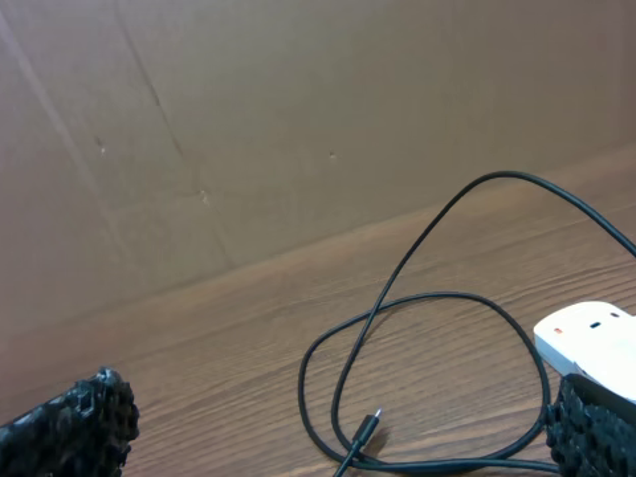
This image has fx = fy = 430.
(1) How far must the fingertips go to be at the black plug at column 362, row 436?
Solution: 226mm
